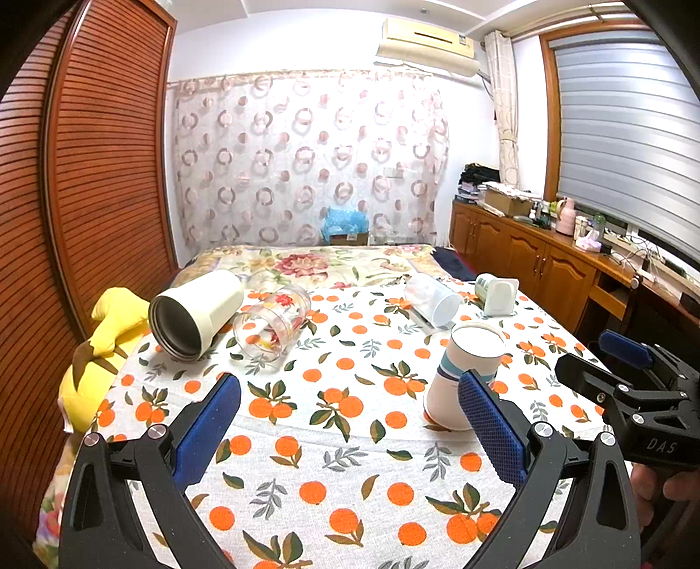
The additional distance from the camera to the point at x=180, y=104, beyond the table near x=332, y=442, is 48.6 inches.
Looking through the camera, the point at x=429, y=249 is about 61.9 inches away.
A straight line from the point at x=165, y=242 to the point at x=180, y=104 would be 56.9 inches long.
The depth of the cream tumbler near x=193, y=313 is 10.3 inches.
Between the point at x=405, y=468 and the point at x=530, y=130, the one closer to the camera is the point at x=405, y=468.
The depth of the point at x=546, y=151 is 55.1 inches.
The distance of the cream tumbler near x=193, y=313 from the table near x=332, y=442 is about 7.8 inches.
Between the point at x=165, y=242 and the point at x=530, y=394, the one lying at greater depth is the point at x=165, y=242.
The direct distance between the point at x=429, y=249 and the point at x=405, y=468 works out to 59.6 inches.
